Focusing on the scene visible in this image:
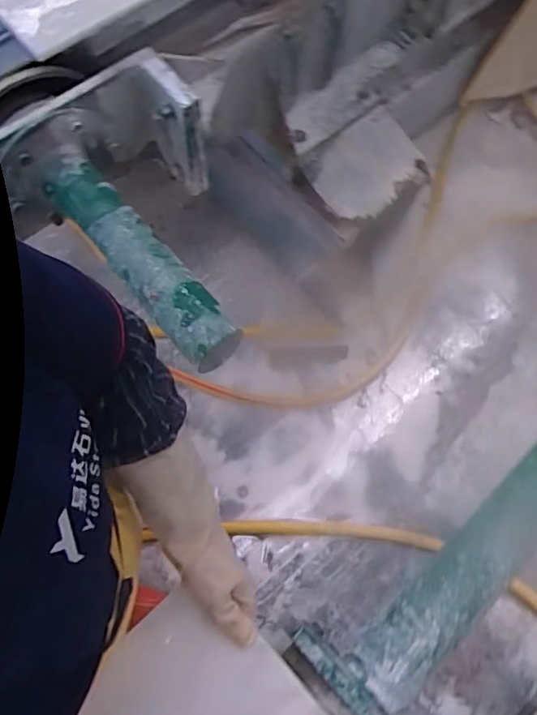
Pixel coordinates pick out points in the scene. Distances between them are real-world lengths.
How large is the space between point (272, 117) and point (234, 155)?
21.7cm

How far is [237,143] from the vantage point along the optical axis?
52.10 inches

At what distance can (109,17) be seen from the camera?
0.826 metres

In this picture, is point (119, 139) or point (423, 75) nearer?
point (119, 139)

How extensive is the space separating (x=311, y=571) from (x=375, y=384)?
47.5 centimetres

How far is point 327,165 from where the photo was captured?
1.221 metres

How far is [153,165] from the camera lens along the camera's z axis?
1430 mm

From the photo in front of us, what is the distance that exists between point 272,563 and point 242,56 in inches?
41.66

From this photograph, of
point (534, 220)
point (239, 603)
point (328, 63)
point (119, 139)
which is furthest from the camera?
point (534, 220)

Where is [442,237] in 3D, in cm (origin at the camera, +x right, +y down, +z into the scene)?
(50.4, -34.7, 166.3)

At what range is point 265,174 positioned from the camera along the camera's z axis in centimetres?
135.3

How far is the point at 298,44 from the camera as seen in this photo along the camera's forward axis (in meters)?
1.086

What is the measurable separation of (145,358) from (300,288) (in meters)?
1.023

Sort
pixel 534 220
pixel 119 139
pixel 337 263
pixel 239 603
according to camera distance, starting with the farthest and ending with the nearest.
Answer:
pixel 534 220
pixel 337 263
pixel 119 139
pixel 239 603

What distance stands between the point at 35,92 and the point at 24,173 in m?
0.115

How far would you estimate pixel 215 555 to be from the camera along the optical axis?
1.829 ft

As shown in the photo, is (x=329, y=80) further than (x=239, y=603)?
Yes

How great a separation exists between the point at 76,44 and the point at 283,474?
3.154 ft

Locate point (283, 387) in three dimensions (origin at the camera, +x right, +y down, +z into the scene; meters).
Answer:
(0.038, 0.077, 1.444)

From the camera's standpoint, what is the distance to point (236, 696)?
0.557 metres

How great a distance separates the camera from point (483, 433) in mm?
1408

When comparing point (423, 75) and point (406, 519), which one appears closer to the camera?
point (406, 519)

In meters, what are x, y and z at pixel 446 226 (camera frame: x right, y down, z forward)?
(0.519, -0.382, 1.672)
